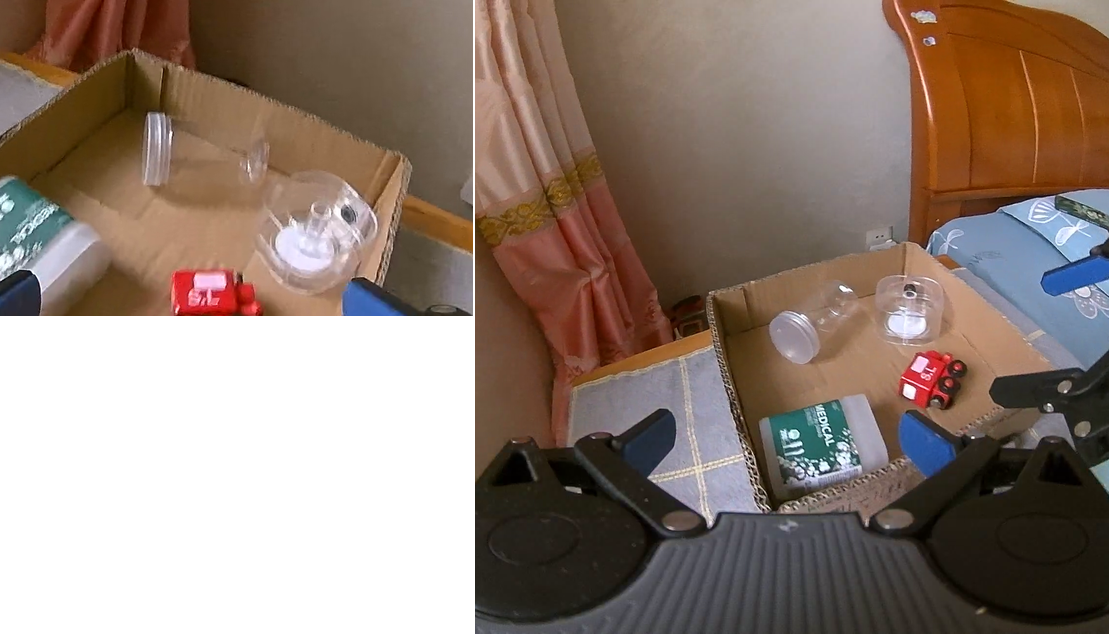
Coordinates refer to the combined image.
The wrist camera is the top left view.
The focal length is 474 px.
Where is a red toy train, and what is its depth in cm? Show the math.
Pixel: (218, 314)
Edges: (172, 315), (263, 311)
Span in pixels = sqrt((263 - 172)^2 + (315 - 311)^2) = 91 px
Physical span: about 5.2 cm
Distance = focal length * physical span / span in pixels = 474 * 5.2 / 91 = 27.1 cm
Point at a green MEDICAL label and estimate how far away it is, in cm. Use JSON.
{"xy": [29, 232], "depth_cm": 26.6}
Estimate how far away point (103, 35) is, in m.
0.699
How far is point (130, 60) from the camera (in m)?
0.400
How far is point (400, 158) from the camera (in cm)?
34.1
